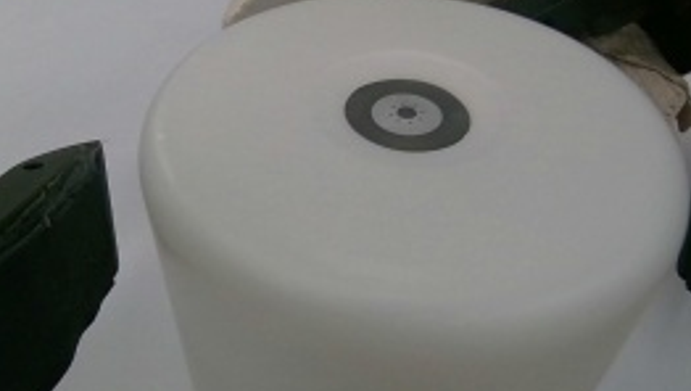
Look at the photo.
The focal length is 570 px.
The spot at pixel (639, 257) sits 2.5 inches from the camera.
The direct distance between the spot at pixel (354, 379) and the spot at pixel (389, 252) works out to 0.7 inches.
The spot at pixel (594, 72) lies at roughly 3.4 inches from the camera.
